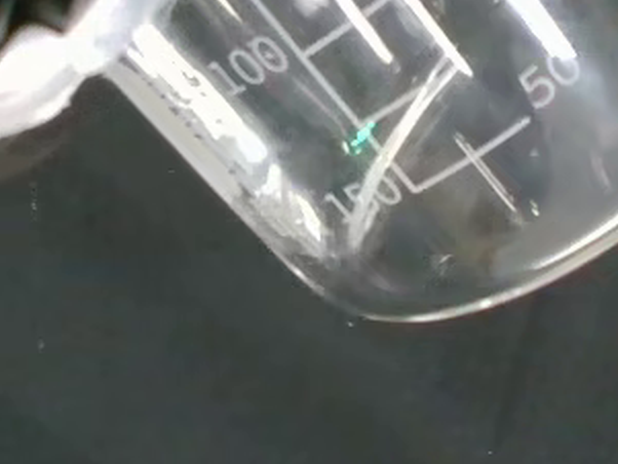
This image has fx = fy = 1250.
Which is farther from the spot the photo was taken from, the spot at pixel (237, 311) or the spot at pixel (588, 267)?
The spot at pixel (588, 267)
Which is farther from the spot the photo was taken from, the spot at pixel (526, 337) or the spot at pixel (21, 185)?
The spot at pixel (526, 337)
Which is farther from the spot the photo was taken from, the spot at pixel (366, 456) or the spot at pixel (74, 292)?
The spot at pixel (366, 456)
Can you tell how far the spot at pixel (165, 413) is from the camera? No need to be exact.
11 in
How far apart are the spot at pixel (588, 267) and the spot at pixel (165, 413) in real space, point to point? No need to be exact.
7 in
